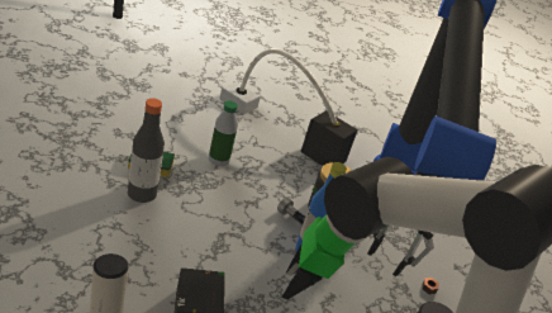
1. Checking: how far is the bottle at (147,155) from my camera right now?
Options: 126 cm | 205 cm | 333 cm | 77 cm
126 cm
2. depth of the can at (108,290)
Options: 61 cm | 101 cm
101 cm
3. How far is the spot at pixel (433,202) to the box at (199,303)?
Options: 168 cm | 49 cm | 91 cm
49 cm
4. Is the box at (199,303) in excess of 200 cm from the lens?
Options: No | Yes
No
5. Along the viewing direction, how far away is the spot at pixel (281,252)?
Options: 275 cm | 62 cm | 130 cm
130 cm
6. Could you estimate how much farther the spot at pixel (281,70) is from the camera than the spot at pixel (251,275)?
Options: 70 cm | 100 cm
70 cm
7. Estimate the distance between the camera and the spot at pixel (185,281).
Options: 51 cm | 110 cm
110 cm
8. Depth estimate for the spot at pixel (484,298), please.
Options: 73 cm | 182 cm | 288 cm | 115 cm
73 cm
